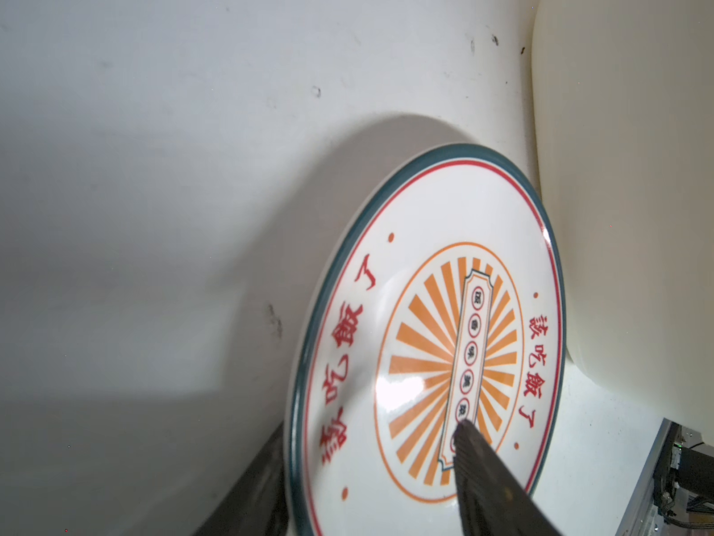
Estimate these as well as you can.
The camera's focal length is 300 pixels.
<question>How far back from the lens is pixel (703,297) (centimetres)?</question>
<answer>12 centimetres</answer>
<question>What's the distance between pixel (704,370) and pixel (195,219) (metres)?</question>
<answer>0.22 metres</answer>
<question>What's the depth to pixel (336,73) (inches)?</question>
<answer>4 inches</answer>
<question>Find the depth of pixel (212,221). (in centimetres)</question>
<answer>8 centimetres</answer>
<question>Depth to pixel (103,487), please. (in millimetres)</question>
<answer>73 millimetres</answer>
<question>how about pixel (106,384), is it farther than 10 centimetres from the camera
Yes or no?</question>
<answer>no</answer>
